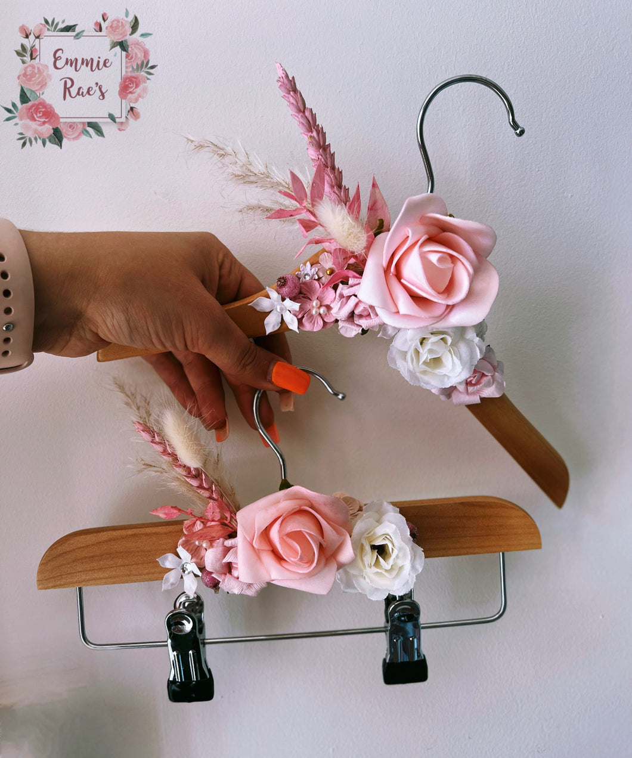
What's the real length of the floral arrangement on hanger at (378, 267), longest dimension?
around 179 mm

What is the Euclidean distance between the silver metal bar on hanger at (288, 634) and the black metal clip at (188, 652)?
around 53 mm

